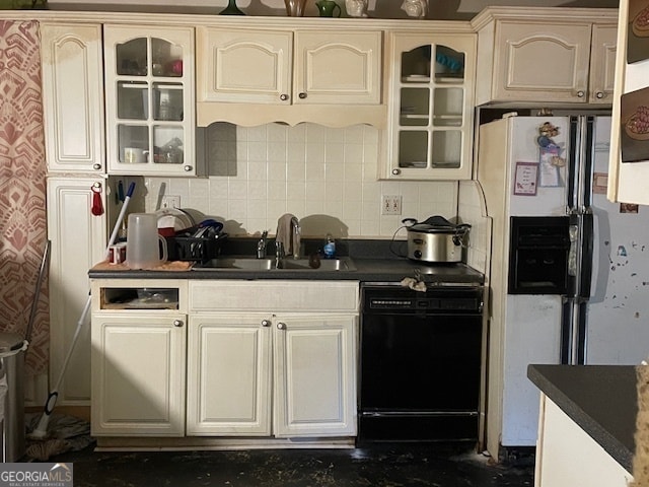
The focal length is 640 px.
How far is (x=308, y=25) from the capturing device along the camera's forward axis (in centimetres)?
310

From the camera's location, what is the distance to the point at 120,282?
9.66ft

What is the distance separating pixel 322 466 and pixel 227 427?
18.8 inches

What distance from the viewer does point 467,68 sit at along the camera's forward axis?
10.3 feet

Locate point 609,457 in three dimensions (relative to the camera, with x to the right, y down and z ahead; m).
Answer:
(0.51, 0.38, 1.15)

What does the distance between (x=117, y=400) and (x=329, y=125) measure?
1.65 m

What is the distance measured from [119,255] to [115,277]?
0.54 feet

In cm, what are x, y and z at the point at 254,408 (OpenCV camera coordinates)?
(-33, 77, 299)

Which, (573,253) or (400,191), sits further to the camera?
(400,191)

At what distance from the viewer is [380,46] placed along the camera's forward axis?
10.3 feet

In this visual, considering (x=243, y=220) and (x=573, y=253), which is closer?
(x=573, y=253)

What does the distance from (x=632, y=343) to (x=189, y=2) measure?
276cm

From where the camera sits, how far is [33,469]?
2.40 metres

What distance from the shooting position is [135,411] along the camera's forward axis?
297cm

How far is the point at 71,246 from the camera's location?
3.21 m

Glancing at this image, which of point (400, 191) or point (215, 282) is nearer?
point (215, 282)

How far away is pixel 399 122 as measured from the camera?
3182 mm

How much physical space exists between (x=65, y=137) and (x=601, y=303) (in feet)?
8.59

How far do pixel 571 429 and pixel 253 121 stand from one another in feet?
7.39

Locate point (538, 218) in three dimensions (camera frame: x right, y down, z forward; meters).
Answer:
(0.93, -0.11, 2.79)

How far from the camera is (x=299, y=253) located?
3465 mm
